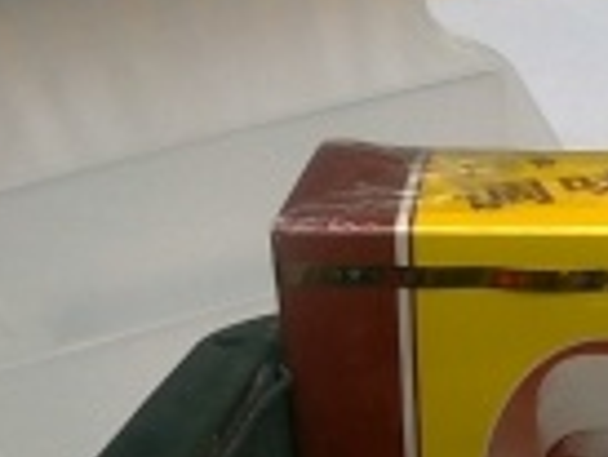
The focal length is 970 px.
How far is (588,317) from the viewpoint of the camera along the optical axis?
0.079 meters

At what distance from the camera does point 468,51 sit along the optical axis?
253mm

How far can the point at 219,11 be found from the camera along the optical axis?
0.242 meters

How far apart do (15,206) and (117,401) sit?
5.0cm

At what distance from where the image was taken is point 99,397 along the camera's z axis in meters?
0.197

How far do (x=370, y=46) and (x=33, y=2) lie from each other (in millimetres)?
78

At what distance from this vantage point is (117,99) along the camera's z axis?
0.823 feet

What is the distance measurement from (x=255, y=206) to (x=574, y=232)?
0.167m

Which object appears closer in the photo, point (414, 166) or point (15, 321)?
point (414, 166)

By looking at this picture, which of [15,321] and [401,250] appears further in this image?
[15,321]

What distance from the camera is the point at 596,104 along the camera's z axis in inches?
12.22

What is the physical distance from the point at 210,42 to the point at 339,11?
0.105 ft

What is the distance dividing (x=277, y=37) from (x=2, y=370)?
0.353 feet

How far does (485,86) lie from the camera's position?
227mm

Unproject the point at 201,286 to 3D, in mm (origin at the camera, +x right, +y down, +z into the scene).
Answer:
(-25, 15, 256)

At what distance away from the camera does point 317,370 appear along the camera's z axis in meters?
0.086

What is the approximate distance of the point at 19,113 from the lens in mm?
247

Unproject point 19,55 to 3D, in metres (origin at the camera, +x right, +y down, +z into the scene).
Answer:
(-0.062, -0.038, 0.240)

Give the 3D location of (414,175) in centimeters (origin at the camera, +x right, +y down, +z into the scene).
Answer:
(1.1, -0.5, 9.2)

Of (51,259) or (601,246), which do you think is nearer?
(601,246)
